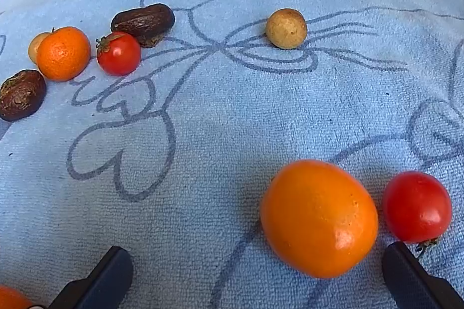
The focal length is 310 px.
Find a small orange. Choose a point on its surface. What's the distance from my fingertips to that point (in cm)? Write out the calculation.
Where the fingertips would meet: at (259, 244), depth ~ 12.9 cm
Small orange: at (319, 217), depth ~ 8.9 cm
Forward = object depth - fingertip depth = 8.9 - 12.9 = -4.0 cm
Right of the fingertips ~ 1.7 cm
Down from the fingertips ~ -1.9 cm
Straight-line distance = sqrt(forward**2 + right**2 + down**2) = sqrt((-4.0)**2 + 1.7**2 + (-1.9)**2) = 4.7 cm
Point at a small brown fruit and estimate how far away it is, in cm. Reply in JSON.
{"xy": [285, 28], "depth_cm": 16.8}
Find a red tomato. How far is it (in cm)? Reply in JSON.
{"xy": [415, 201], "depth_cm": 9.8}
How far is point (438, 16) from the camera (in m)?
0.201
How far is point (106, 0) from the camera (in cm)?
23.4
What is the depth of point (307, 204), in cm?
9.2
